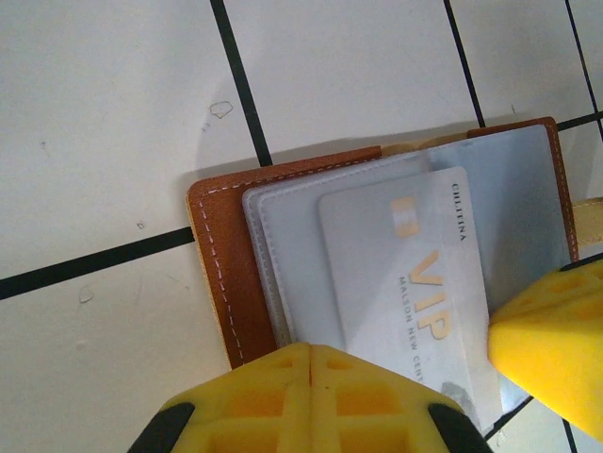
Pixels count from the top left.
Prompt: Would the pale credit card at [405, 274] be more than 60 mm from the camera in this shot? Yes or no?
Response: Yes.

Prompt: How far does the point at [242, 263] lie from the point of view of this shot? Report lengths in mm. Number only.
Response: 93

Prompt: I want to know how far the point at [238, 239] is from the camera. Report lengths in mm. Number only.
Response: 93

